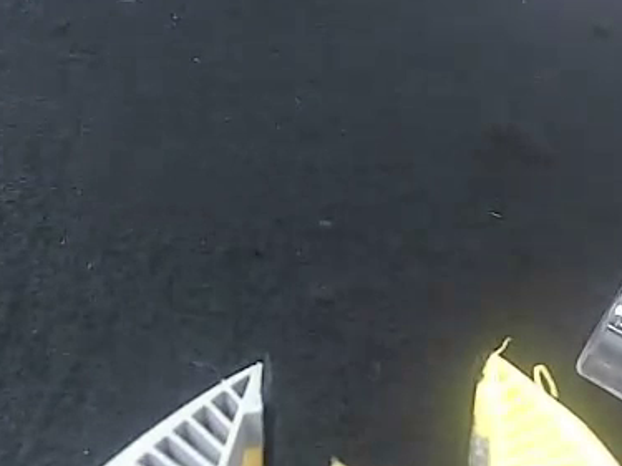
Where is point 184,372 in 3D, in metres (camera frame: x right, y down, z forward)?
(-0.039, 0.043, 0.234)

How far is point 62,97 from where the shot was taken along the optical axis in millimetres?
326

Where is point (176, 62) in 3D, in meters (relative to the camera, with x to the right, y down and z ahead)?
(-0.060, -0.077, 0.348)

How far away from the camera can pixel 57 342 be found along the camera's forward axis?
0.786ft

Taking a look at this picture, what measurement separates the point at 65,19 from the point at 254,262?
174mm

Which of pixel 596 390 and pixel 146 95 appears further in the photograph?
pixel 146 95

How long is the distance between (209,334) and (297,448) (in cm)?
4.9

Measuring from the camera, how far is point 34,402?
22.5 centimetres

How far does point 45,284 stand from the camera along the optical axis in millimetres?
255

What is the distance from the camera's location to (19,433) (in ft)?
0.714

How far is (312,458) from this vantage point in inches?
8.57

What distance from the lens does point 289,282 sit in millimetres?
261

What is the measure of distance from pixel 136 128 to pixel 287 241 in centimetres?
8.7

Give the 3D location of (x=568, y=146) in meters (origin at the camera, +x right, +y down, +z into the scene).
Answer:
(0.111, -0.037, 0.322)

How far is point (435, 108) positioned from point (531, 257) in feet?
0.302

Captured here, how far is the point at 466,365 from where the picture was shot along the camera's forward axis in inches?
9.59

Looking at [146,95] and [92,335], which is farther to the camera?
[146,95]

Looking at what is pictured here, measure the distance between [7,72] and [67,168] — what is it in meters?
0.069

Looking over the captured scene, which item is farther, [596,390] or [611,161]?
[611,161]

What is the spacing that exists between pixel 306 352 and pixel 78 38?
0.198 m

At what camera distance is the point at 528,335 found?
0.251 meters
